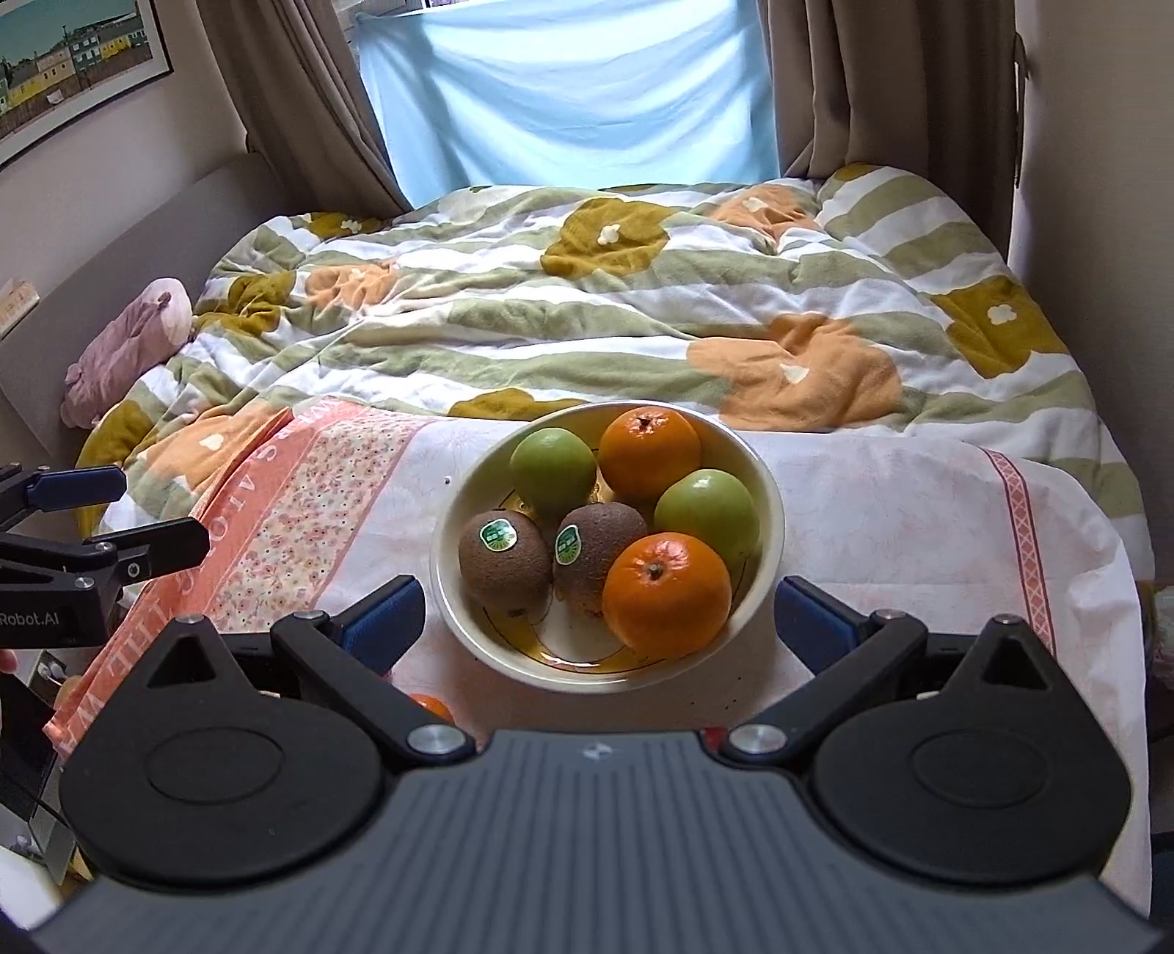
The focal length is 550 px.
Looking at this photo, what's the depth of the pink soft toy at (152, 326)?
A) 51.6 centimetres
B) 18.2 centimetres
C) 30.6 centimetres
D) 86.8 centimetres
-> D) 86.8 centimetres
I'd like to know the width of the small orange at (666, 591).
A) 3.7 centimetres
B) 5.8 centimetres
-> B) 5.8 centimetres
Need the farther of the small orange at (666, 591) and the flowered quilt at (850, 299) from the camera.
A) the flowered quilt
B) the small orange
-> A) the flowered quilt
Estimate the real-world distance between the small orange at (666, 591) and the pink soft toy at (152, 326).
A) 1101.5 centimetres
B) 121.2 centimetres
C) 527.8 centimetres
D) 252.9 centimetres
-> B) 121.2 centimetres
